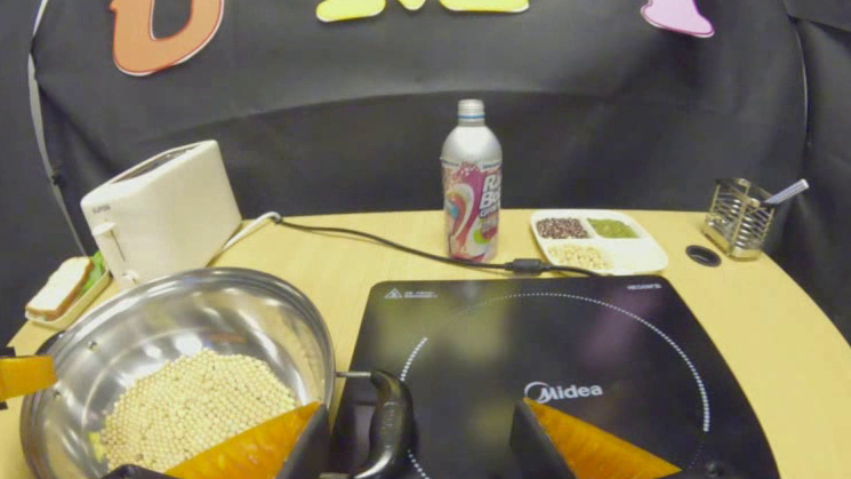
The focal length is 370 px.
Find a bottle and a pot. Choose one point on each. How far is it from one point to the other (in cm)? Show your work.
Bottle: pixel (473, 180), depth ≈ 35.2 cm
Pot: pixel (181, 344), depth ≈ 27.2 cm
Gap across the image ≈ 32.1 cm
Depth gap = 35.2 − 27.2 = 8.0 cm
Straight-line distance = √(gap across the image² + depth gap²) = √(32.1² + 8.0²) = 33.1 cm
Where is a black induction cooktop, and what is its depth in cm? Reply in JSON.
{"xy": [561, 364], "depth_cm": 21.7}
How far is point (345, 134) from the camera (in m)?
0.571
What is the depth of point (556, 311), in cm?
26.2
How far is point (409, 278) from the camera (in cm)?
39.0
